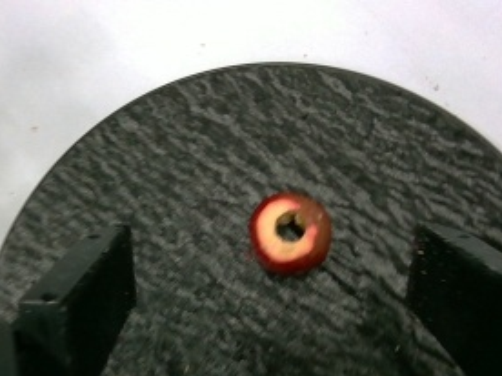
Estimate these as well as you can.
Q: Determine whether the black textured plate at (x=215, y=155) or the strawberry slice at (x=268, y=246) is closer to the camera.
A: The strawberry slice.
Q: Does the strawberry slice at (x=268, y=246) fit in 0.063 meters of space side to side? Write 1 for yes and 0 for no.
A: 1
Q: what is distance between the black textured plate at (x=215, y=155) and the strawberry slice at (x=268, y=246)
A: 0.05 meters.
